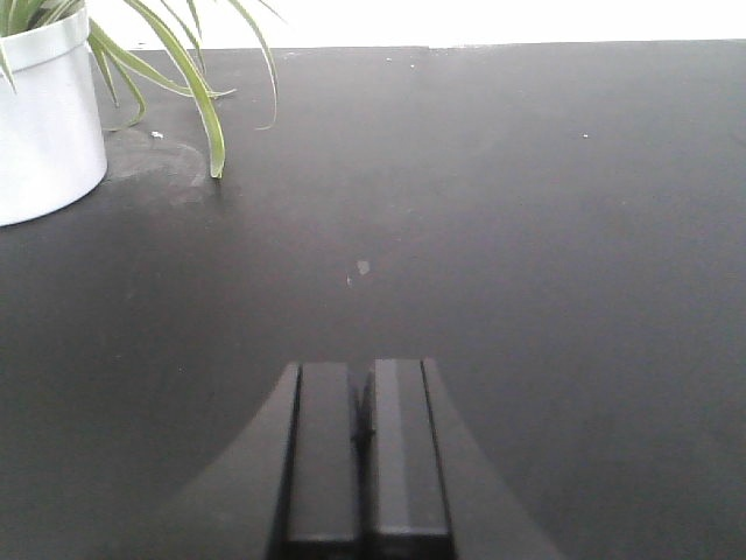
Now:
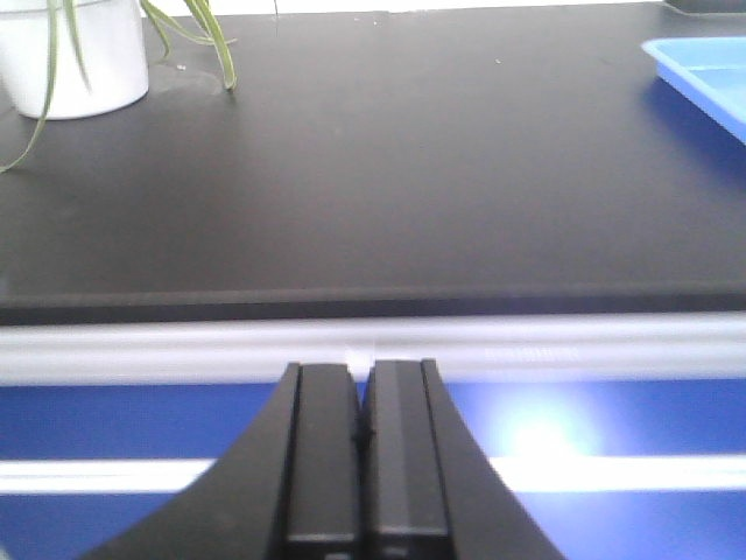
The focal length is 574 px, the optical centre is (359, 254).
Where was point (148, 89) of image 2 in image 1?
[104, 176]
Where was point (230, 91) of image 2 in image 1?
[216, 181]
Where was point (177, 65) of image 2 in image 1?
[152, 131]
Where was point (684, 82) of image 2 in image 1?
out of view
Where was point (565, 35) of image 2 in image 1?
[666, 91]
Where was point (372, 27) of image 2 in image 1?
[408, 72]
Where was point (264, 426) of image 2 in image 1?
on the gripper
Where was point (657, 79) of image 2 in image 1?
out of view
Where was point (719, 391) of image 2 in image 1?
out of view
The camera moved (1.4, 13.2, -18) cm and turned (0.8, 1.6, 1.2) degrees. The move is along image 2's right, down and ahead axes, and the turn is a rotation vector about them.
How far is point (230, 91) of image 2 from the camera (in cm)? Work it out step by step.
Same point in image 1: (216, 181)
Lens distortion: small
With the camera's turn undone = (216, 181) rotated by (-0.8, -1.6, -1.2) degrees = (198, 192)
Parallax in y = 192 - 91 = 101 px
Pixels from centre = 192 - 254 = -62 px
Depth = (focal length * move down - pixels from centre * move ahead) / parallax = (574 * 13.2 - (-62) * (-18)) / 101 = (7576.8 - 1116) / 101 = 6460.8 / 101 = 64.0 cm
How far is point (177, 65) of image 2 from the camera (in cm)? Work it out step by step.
Same point in image 1: (152, 131)
Lens distortion: small
With the camera's turn undone = (152, 131) rotated by (-0.8, -1.6, -1.2) degrees = (132, 143)
Parallax in y = 143 - 65 = 78 px
Pixels from centre = 143 - 254 = -111 px
Depth = (focal length * move down - pixels from centre * move ahead) / parallax = (574 * 13.2 - (-111) * (-18)) / 78 = (7576.8 - 1998) / 78 = 5578.8 / 78 = 71.5 cm
